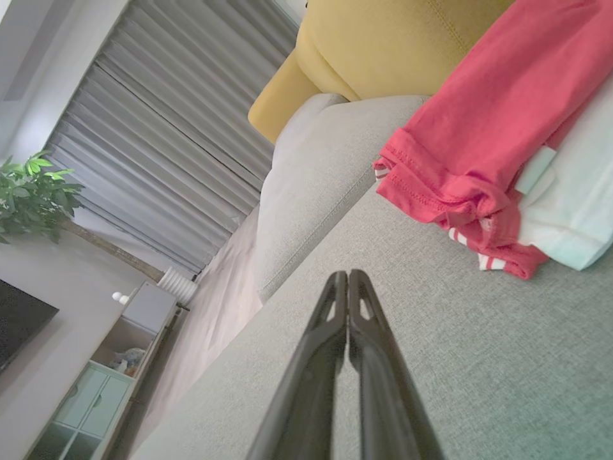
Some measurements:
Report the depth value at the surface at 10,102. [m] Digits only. 3.23
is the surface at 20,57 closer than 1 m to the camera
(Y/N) N.
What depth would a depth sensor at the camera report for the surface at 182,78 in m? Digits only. 3.42
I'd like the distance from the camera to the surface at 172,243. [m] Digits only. 4.04
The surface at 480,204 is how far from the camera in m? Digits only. 0.16
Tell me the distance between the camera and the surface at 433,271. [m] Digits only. 0.21
